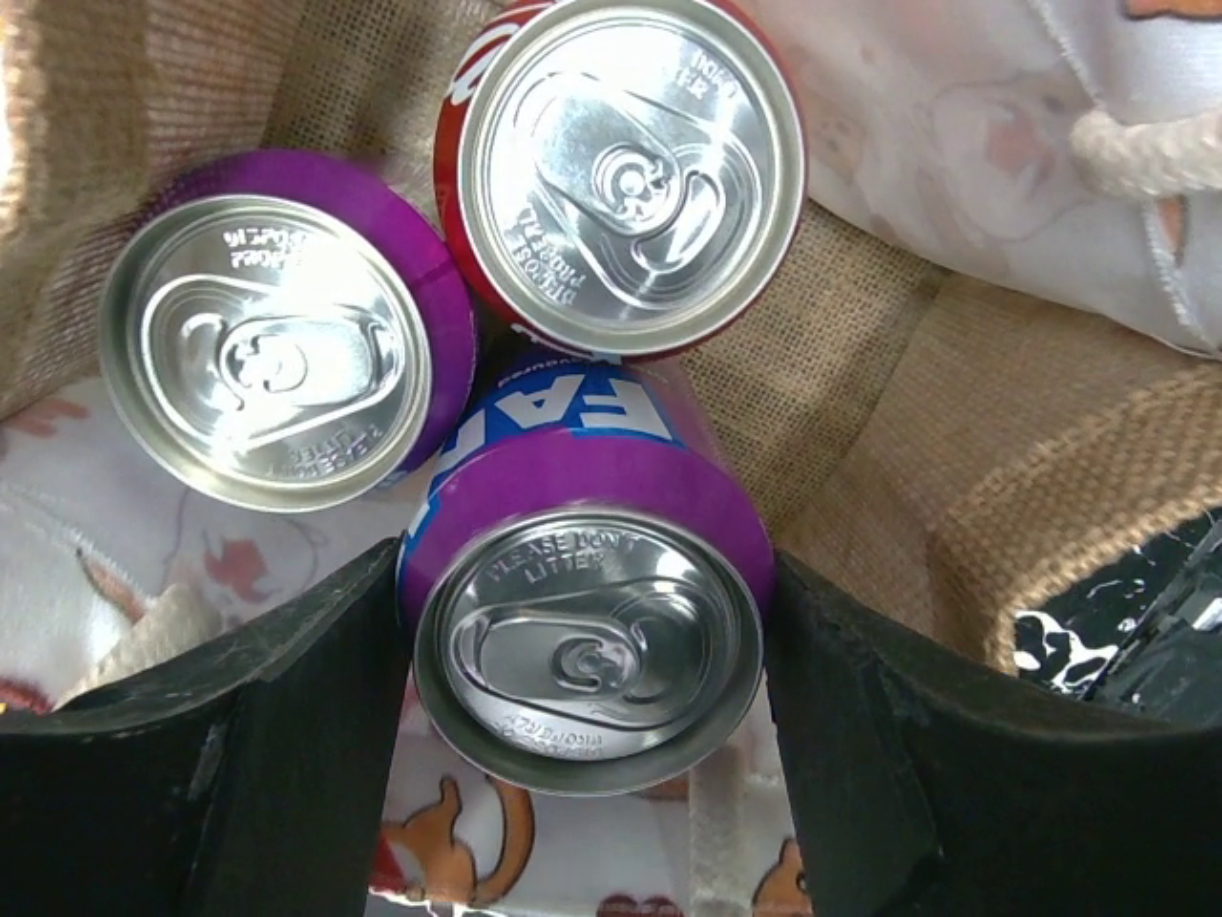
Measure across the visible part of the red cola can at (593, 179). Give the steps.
Physical size ≈ 5.9 cm
Edges: (436, 179), (804, 179)
Size in pixels = 804 − 436 = 368 px
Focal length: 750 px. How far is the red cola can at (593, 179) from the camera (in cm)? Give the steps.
Distance from the camera = focal length × physical size / size in pixels = 750 × 5.9 / 368 = 12.0 cm
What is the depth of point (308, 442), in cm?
12.8
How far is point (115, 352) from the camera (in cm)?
12.0
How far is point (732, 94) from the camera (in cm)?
11.1
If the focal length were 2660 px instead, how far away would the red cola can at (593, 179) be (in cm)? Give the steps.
Distance from the camera = focal length × physical size / size in pixels = 2660 × 5.9 / 368 = 42.6 cm
